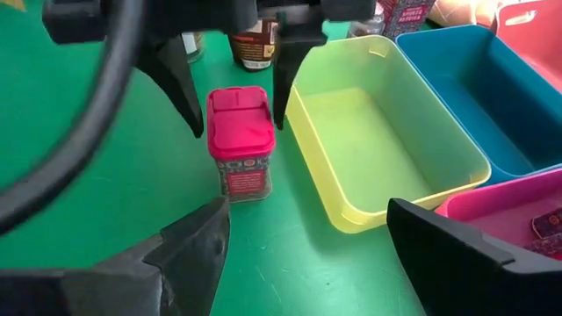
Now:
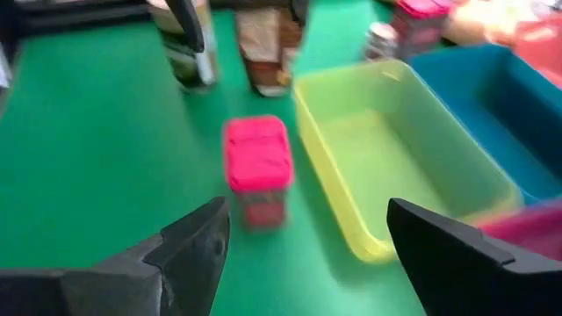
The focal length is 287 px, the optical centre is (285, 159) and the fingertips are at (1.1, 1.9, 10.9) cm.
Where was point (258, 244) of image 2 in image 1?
[239, 212]
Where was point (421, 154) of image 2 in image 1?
[403, 132]
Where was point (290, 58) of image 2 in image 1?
[274, 29]
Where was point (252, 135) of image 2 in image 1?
[235, 104]
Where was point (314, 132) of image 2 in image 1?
[298, 105]
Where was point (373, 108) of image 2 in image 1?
[358, 84]
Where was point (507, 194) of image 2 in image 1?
[485, 173]
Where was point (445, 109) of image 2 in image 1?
[429, 88]
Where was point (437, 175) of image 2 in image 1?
[418, 153]
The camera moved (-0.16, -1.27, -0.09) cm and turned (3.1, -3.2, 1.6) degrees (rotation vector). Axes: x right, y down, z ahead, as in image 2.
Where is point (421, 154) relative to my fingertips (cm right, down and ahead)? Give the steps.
Same point in image 1: (403, 132)
Lens distortion: small, but the point shifts too little to triangulate reliably
Estimated depth ≈ 30.4 cm
Right of the camera = (x - centre x) · depth / focal length = (421 - 285) · 30.4 / 287 = 14.4 cm
Down from the camera = (y - centre y) · depth / focal length = (154 - 159) · 30.4 / 287 = -0.5 cm
From the fingertips = (right, down, depth) - fingertips = (14.4, -0.5, 30.4) - (1.1, 1.9, 10.9) = (13.3, -2.4, 19.5) cm
Between the fingers? no
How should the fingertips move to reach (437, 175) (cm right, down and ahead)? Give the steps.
Same point in image 1: (418, 153)
Lens distortion: small, but the point shifts too little to triangulate reliably
Estimated depth ≈ 28.6 cm
Right of the camera ≈ 15.3 cm
Down from the camera ≈ 1.6 cm
From the fingertips = (right, down, depth) - fingertips = (15.3, 1.6, 28.6) - (1.1, 1.9, 10.9) = (14.2, -0.3, 17.7) cm
Between the fingers? no
